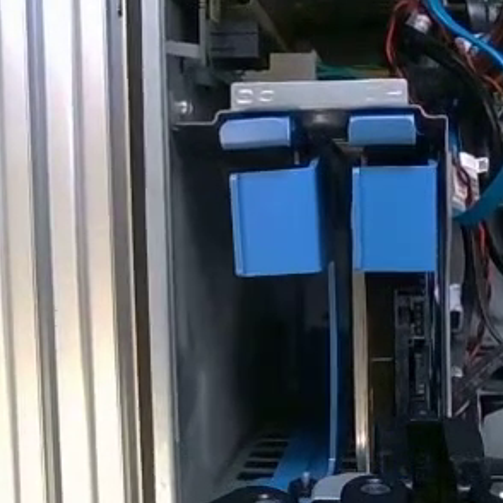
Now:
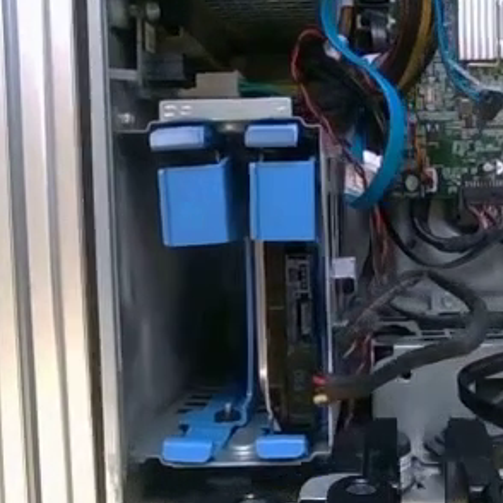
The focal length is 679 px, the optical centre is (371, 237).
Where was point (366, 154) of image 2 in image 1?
[464, 157]
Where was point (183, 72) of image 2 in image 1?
[258, 48]
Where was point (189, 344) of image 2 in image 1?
[248, 388]
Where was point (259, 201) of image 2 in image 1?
[364, 217]
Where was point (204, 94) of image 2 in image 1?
[282, 78]
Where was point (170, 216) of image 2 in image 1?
[244, 236]
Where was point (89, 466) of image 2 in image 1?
out of view
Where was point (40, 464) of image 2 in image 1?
out of view
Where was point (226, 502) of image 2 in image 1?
on the gripper
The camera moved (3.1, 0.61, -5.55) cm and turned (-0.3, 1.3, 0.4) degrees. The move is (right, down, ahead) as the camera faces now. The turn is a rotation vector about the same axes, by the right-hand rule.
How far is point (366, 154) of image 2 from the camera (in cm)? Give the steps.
Match in image 1: (464, 157)
Lens distortion: small
Corrected for the turn = (464, 157) rotated by (0.3, -1.3, -0.4) degrees = (448, 153)
Shift in x = 448 - 366 = 82 px
Pixels from centre = 448 - 371 = 77 px
Depth = (focal length × move right - pixels from centre × move ahead) / shift = (679 × 3.1 - 77 × (-5.55)) / 82 = (2104.9 - (-427.35)) / 82 = 2532.25 / 82 = 30.9 cm
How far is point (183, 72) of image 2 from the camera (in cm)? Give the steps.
Match in image 1: (258, 48)
Lens distortion: small
Corrected for the turn = (258, 48) rotated by (0.3, -1.3, -0.4) degrees = (241, 44)
Shift in x = 241 - 183 = 58 px
Pixels from centre = 241 - 371 = -130 px
Depth = (focal length × move right - pixels from centre × move ahead) / shift = (679 × 3.1 - (-130) × (-5.55)) / 58 = (2104.9 - 721.5) / 58 = 1383.4 / 58 = 23.9 cm
